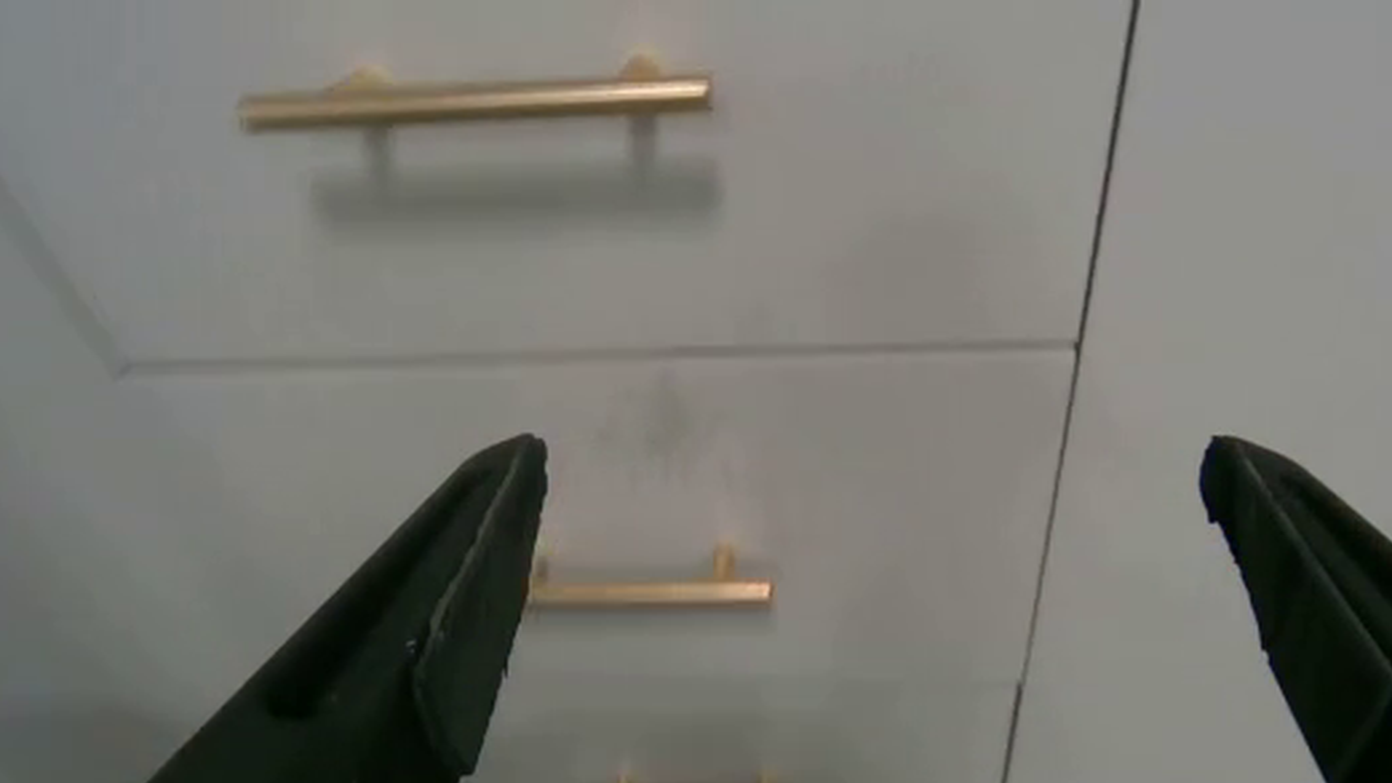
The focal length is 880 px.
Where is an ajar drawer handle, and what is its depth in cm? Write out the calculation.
Position in the image: (367, 102)
Opposite edges: (238, 105), (710, 82)
Size in the image = sqrt((710 - 238)^2 + (105 - 82)^2) = 473 px
Physical size ≈ 15.4 cm
Depth = focal length * physical size / size in the image = 880 * 15.4 / 473 = 28.7 cm
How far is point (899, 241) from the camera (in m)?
0.346
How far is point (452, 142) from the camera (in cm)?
31.3
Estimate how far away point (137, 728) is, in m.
0.586
